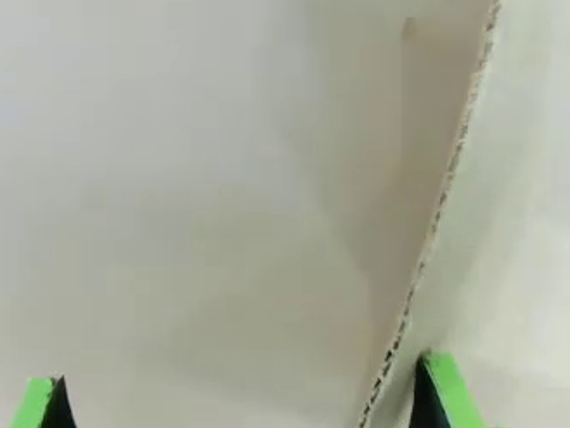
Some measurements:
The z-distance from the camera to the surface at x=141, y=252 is 350 mm.
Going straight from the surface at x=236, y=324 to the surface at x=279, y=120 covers 117 mm.
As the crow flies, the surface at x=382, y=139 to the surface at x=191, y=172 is 103 mm.
